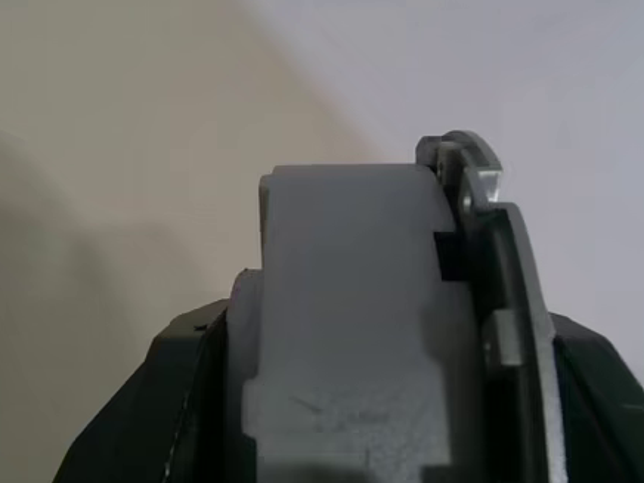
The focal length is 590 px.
Looking through the camera, the spot at <387, 262> is about 3 in away.
The spot at <392, 279> sits 3 in from the camera.
Relative to the camera, the spot at <170, 352> sits at a depth of 3 in.
The estimated depth of the spot at <372, 300> from the camera is 3 in.
